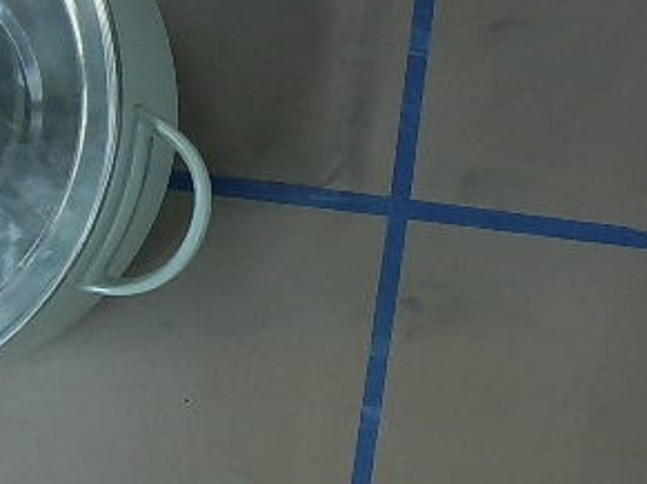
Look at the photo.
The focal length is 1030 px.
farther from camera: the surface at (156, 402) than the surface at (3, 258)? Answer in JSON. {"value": true}
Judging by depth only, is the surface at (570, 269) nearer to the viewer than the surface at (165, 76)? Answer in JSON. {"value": false}
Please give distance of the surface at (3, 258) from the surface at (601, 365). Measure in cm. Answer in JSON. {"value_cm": 28.9}
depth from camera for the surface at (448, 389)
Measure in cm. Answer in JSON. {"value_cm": 51.3}
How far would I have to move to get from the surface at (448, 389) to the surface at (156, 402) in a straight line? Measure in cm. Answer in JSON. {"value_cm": 14.5}
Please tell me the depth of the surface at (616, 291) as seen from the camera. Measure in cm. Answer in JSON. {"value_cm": 50.8}
